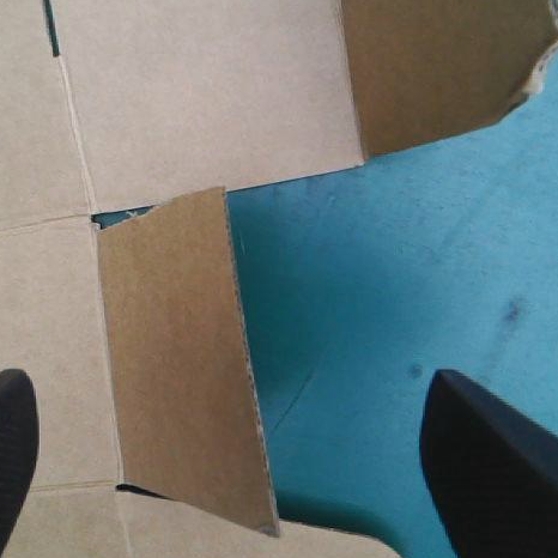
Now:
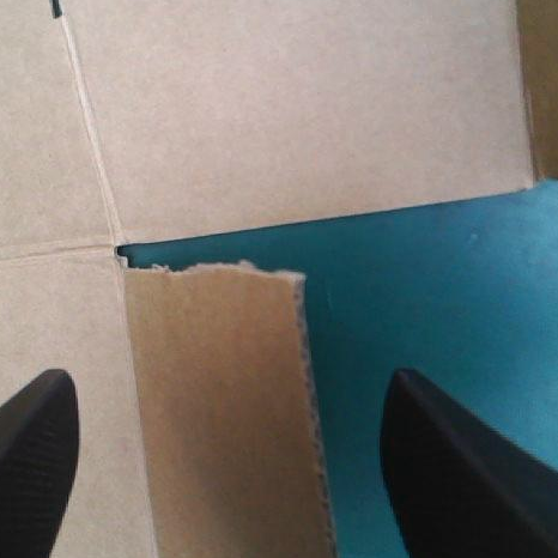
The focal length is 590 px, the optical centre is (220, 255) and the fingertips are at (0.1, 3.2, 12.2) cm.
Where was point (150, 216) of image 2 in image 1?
[117, 192]
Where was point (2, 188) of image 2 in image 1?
[4, 176]
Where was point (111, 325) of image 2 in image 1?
[86, 273]
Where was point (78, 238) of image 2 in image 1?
[62, 211]
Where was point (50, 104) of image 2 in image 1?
[47, 115]
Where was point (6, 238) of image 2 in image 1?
[4, 214]
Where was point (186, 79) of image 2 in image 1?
[145, 99]
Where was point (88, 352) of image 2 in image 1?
[67, 295]
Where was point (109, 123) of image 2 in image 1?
[90, 128]
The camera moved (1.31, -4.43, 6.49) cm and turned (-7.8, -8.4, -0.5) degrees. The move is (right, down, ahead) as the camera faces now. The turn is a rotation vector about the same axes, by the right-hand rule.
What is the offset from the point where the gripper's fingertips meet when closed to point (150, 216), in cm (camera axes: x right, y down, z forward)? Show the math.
Same point in image 1: (117, 192)
Lens distortion: small
Corrected for the turn = (117, 192) rotated by (7.8, 8.4, 0.5) degrees = (204, 110)
Parallax in y = 110 − 216 = -106 px
Pixels from centre = 110 − 255 = -145 px
Depth = (focal length × move down − pixels from centre × move ahead) ÷ parallax = (590 × (-4.43) − (-145) × 6.49) ÷ (-106) = (-2613.7 − (-941.05)) ÷ (-106) = -1672.65 ÷ (-106) = 15.8 cm
Right of the camera = (x − centre x) × depth ÷ focal length = (150 − 220) × 15.8 ÷ 590 = -1.9 cm
Down from the camera = (y − centre y) × depth ÷ focal length = (216 − 255) × 15.8 ÷ 590 = -1.0 cm
From the fingertips = (right, down, depth) − fingertips = (-1.9, -1.0, 15.8) − (0.1, 3.2, 12.2) = (-2.0, -4.2, 3.6) cm
Between the fingers? no
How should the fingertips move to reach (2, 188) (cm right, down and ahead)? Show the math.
Same point in image 1: (4, 176)
Lens distortion: small
Corrected for the turn = (4, 176) rotated by (7.8, 8.4, 0.5) degrees = (94, 96)
Parallax in x = 94 − 2 = 92 px
Pixels from centre = 94 − 220 = -126 px
Depth = (focal length × move right − pixels from centre × move ahead) ÷ parallax = (590 × 1.31 − (-126) × 6.49) ÷ 92 = (772.9 − (-817.74)) ÷ 92 = 1590.64 ÷ 92 = 17.3 cm
Right of the camera = (x − centre x) × depth ÷ focal length = (2 − 220) × 17.3 ÷ 590 = -6.4 cm
Down from the camera = (y − centre y) × depth ÷ focal length = (188 − 255) × 17.3 ÷ 590 = -2.0 cm
From the fingertips = (right, down, depth) − fingertips = (-6.4, -2.0, 17.3) − (0.1, 3.2, 12.2) = (-6.5, -5.2, 5.1) cm
Between the fingers? no
